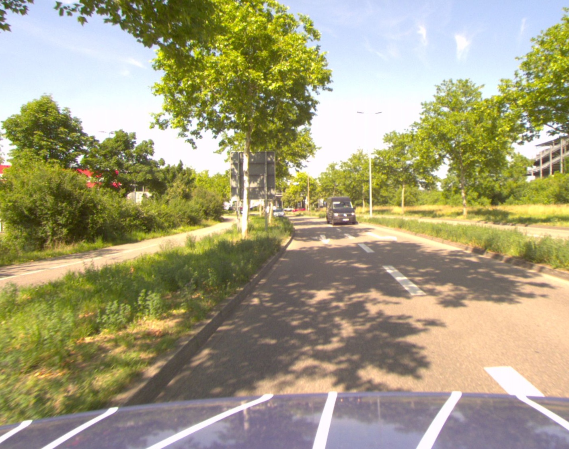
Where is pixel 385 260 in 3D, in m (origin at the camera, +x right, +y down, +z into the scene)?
(3.15, 1.08, 10.84)

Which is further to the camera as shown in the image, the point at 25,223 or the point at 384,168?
the point at 384,168

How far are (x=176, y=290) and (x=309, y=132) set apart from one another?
85.5ft

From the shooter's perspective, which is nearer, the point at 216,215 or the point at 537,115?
the point at 537,115

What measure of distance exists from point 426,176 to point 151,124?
36997 millimetres

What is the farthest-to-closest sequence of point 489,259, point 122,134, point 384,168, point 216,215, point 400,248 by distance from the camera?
point 384,168, point 216,215, point 122,134, point 400,248, point 489,259

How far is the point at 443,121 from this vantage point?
2885 cm

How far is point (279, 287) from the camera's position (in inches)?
317

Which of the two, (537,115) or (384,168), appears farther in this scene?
(384,168)

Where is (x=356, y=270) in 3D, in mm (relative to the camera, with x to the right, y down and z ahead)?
(1963, 1200, 9452)

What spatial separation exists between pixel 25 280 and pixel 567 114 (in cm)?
2576

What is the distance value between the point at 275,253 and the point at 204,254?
243cm

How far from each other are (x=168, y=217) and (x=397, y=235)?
667 inches

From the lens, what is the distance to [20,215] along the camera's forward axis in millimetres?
16130

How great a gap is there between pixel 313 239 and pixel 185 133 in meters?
8.35

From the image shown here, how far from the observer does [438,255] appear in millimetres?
11166

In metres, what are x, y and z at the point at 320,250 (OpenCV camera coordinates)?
(1.49, 1.00, 13.92)

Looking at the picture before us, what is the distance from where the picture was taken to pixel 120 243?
1907 cm

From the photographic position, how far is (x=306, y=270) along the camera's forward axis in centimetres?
997

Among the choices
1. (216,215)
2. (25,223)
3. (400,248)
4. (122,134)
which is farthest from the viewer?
(216,215)

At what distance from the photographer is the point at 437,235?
564 inches

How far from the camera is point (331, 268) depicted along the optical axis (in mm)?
9967

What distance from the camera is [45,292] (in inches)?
300
